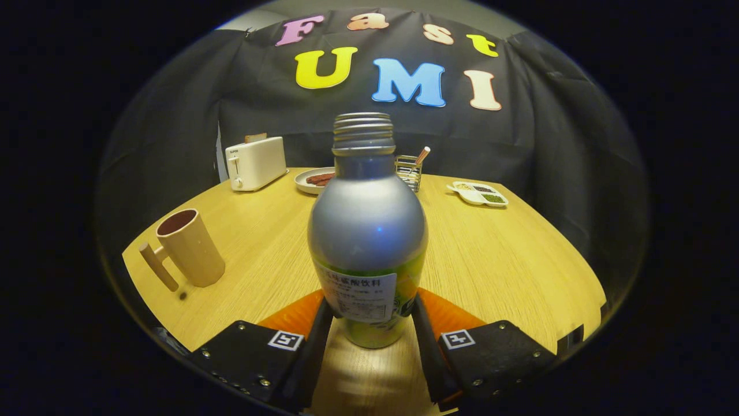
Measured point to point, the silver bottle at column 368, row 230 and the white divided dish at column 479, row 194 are forty-eight centimetres apart.
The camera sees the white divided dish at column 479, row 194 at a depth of forty-six centimetres.
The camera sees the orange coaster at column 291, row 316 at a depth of nine centimetres.
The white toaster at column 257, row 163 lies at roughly forty-eight centimetres from the camera.
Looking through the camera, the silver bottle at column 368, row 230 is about eight centimetres away.
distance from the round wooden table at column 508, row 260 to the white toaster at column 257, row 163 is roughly sixty-seven centimetres
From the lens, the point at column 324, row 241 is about eight centimetres away.
